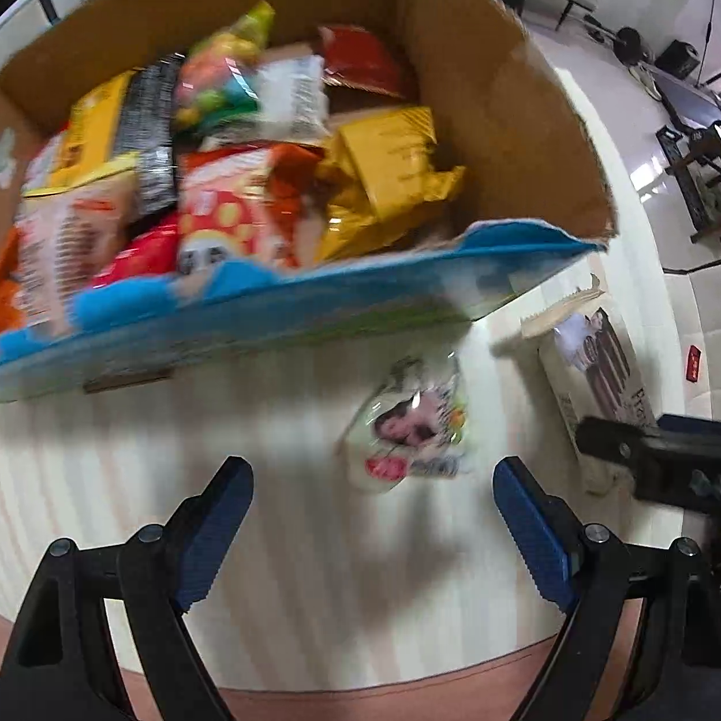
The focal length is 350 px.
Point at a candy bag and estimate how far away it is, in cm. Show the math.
Pixel: (408, 430)
Endpoints: (346, 434), (466, 410)
Apparent size = sqrt((466 - 346)^2 + (434 - 410)^2) = 122 px
Actual size ≈ 5.8 cm
Depth = focal length * actual size / apparent size = 350 * 5.8 / 122 = 16.6 cm
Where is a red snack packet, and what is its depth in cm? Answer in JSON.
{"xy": [357, 60], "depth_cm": 15.5}
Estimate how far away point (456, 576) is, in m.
0.168
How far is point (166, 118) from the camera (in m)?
0.139
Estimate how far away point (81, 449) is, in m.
0.156
